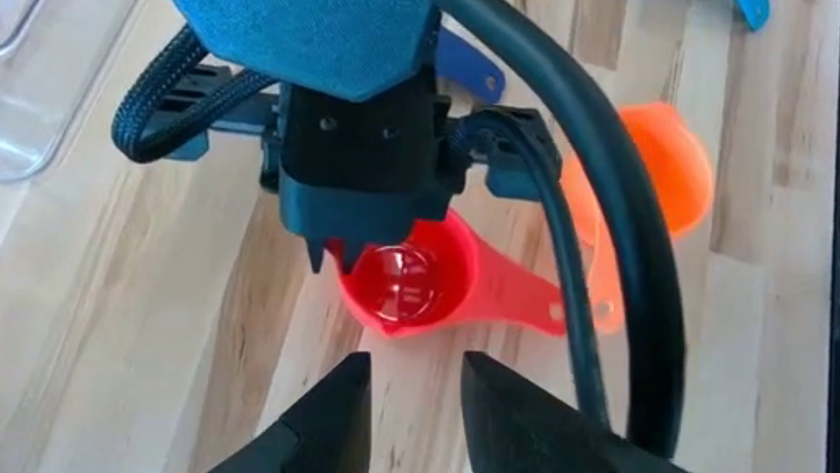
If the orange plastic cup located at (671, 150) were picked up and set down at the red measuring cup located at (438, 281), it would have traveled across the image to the left.
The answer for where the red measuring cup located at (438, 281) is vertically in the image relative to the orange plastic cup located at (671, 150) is down.
